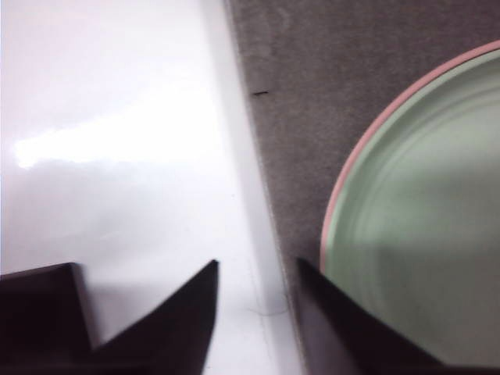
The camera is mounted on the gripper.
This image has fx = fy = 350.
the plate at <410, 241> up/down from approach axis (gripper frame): down: 2.2 centimeters
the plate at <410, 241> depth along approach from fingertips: 5.8 centimeters
